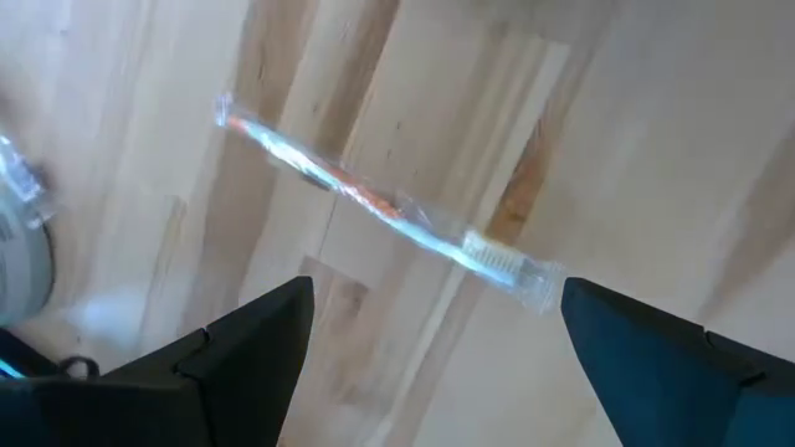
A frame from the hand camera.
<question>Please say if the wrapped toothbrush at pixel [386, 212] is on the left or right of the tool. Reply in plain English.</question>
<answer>That's left.</answer>
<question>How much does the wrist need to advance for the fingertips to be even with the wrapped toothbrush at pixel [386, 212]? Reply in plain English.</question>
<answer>Looks like 0.112 meters.</answer>
